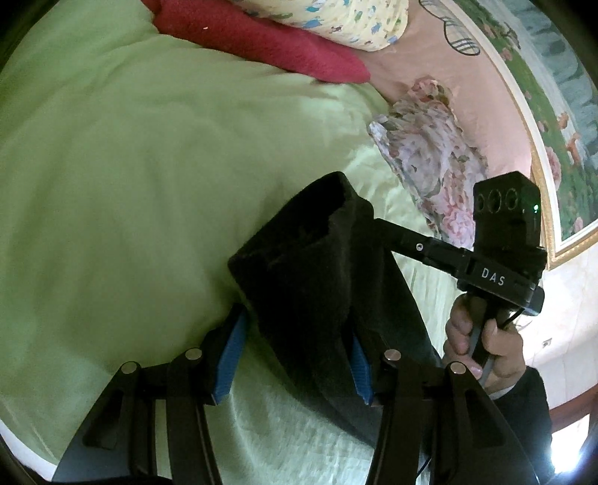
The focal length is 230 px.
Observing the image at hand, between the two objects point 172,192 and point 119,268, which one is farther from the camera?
point 172,192

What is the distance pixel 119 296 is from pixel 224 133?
4.64 inches

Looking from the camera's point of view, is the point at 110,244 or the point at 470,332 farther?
the point at 470,332

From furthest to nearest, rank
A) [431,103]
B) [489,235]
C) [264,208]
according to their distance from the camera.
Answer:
[431,103], [489,235], [264,208]

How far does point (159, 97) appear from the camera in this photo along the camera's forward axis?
10.4 centimetres

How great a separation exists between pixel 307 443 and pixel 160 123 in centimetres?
20.8

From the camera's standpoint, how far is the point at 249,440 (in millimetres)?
83

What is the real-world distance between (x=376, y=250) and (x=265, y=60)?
0.835ft

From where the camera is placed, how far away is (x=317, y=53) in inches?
10.04

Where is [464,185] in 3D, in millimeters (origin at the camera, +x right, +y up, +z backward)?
(385, 148, -403)

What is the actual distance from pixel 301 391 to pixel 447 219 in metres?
0.487

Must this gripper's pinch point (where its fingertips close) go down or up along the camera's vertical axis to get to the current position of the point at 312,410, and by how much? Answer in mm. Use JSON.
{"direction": "down", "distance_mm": 61}

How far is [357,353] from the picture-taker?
0.087 m

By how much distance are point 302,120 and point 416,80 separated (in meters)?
0.435

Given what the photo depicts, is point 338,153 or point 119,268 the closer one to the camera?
point 119,268

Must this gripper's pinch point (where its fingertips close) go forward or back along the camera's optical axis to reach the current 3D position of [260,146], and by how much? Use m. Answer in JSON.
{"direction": "forward", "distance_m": 0.024}

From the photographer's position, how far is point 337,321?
0.099m

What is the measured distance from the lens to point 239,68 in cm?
17.0

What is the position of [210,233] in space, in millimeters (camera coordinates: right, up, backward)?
(-41, 9, -107)

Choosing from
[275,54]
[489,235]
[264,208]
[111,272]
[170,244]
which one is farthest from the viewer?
[275,54]

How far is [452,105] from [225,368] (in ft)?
2.078

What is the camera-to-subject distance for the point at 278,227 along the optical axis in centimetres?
13.1

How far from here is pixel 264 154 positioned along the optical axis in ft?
0.508

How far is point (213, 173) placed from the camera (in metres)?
0.119

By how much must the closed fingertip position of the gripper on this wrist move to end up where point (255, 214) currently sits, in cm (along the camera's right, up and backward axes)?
(-2.2, 5.6, -0.1)

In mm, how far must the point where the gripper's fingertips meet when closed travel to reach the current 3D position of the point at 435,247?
103

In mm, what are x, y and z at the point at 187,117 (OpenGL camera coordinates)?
(-67, 84, -116)
